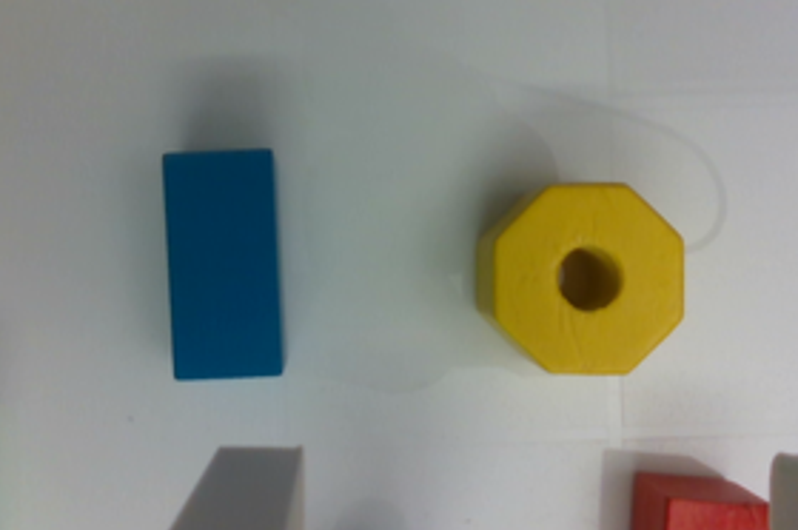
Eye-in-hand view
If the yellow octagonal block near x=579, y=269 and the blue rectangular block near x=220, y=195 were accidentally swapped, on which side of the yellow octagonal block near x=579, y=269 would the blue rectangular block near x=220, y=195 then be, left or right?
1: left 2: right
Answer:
2
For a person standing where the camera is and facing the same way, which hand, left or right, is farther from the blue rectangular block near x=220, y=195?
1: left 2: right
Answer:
2
